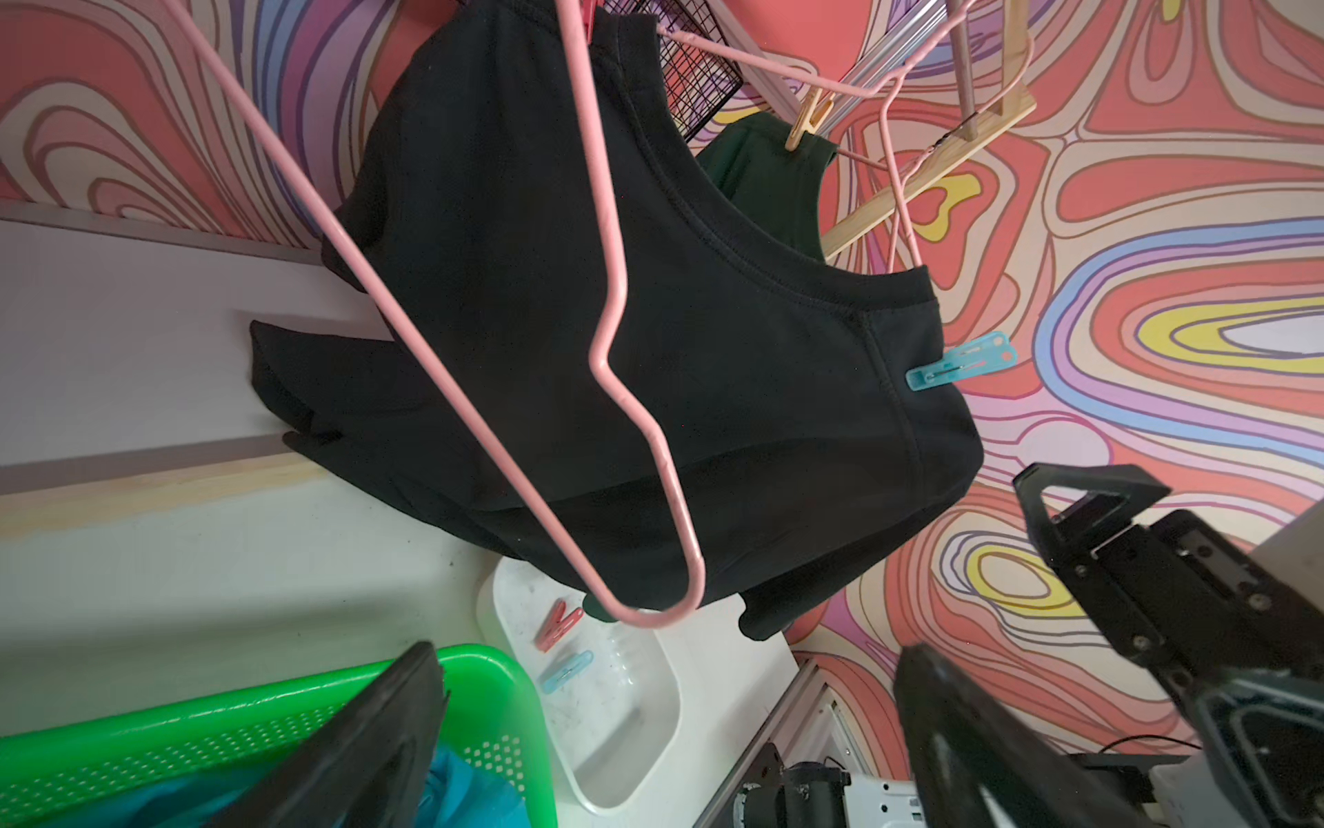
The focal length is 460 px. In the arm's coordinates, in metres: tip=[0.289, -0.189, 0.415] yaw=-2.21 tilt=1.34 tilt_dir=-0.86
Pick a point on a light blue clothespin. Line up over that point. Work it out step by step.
Light blue clothespin: pixel (986, 355)
Where the gripper would land: (243, 826)
Offset right in the picture ≈ 0.173 m
Offset up in the picture ≈ 0.171 m
Picture right, in the arm's axes = (cos(yaw), sin(yaw)) = (cos(-2.21), sin(-2.21)) = (-0.597, -0.803)
Picture up, in the arm's axes = (-sin(yaw), cos(yaw)) = (0.803, -0.597)
Move = offset right * picture right + offset up * picture up = 0.173 * (-0.597, -0.803) + 0.171 * (0.803, -0.597) = (0.034, -0.241) m
New position = tip + move = (0.289, -0.189) + (0.034, -0.241) = (0.323, -0.430) m
Distance to move = sqrt(0.034^2 + (-0.241)^2) = 0.243 m
Already lined up (within 0.02 m)? 0.243 >= 0.02, so no
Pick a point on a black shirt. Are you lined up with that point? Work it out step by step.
Black shirt: pixel (765, 352)
Where the gripper would land: (243, 826)
Offset right in the picture ≈ 0.102 m
Offset up in the picture ≈ 0.198 m
Picture right, in the arm's axes = (cos(yaw), sin(yaw)) = (cos(-2.21), sin(-2.21)) = (-0.597, -0.803)
Picture up, in the arm's axes = (-sin(yaw), cos(yaw)) = (0.803, -0.597)
Move = offset right * picture right + offset up * picture up = 0.102 * (-0.597, -0.803) + 0.198 * (0.803, -0.597) = (0.098, -0.200) m
New position = tip + move = (0.289, -0.189) + (0.098, -0.200) = (0.387, -0.389) m
Distance to move = sqrt(0.098^2 + (-0.200)^2) = 0.223 m
Lined up (within 0.02 m)? 0.223 >= 0.02, so no
